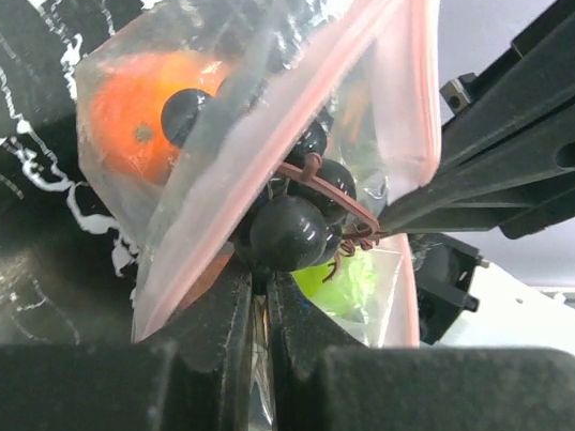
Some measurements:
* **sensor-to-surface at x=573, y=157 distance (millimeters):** 156
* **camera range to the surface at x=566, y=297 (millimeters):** 662
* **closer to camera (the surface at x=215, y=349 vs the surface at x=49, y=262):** surface at x=215, y=349
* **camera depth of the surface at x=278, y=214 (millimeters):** 118
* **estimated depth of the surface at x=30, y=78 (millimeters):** 255
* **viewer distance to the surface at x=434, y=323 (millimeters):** 361
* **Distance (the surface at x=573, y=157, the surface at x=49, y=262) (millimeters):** 256
